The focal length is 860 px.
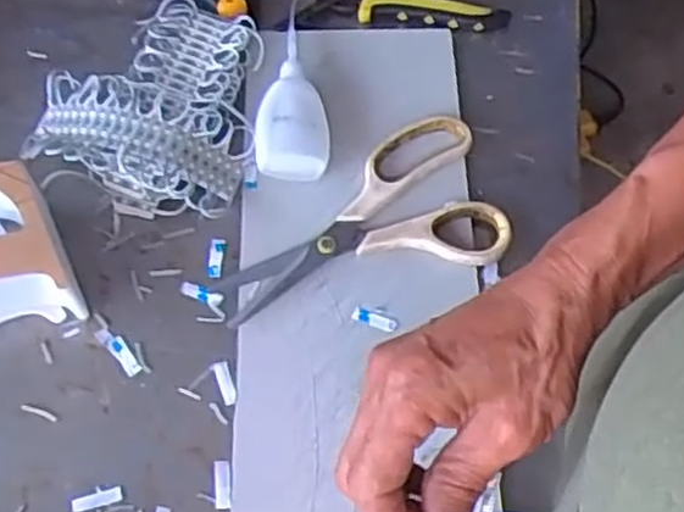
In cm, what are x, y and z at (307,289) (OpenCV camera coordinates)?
(-2.0, 1.9, 49.7)

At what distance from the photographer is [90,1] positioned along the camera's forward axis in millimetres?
605

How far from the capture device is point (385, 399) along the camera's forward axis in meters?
0.33

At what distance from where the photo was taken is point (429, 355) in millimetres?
332

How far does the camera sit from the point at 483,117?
0.57 meters

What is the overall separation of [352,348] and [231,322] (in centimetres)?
7.0

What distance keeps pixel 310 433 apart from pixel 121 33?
11.96 inches

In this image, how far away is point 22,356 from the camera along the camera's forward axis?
19.19 inches

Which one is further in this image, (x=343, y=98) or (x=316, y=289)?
(x=343, y=98)

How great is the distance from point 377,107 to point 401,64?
0.04 meters

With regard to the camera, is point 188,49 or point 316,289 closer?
point 316,289

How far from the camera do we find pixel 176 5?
22.58 inches

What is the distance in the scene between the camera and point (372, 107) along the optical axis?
0.58 m

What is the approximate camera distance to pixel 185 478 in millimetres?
453

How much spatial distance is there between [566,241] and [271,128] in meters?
0.22

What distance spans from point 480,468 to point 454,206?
0.20m

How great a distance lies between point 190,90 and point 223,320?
151mm

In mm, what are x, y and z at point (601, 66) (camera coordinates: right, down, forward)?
(458, -334, 1519)

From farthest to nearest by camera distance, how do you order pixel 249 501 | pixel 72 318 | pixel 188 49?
pixel 188 49, pixel 72 318, pixel 249 501

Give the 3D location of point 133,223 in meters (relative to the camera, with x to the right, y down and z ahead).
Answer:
(-0.125, -0.019, 0.523)

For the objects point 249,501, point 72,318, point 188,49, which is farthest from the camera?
point 188,49

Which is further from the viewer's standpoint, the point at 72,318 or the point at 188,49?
the point at 188,49

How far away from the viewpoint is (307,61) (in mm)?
574
